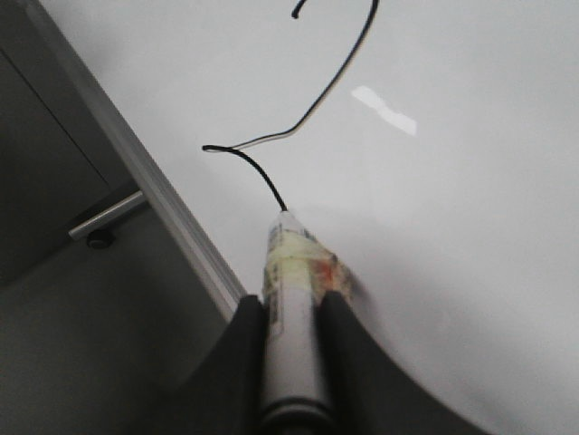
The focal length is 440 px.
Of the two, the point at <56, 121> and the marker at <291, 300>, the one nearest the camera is the marker at <291, 300>.
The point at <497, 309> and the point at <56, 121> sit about 109.5 cm from each other.
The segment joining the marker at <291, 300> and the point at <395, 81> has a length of 10.6 cm.
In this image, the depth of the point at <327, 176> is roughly 19.3 cm.
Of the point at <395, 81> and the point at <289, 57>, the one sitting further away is the point at <289, 57>.
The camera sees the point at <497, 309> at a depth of 14.8 cm.
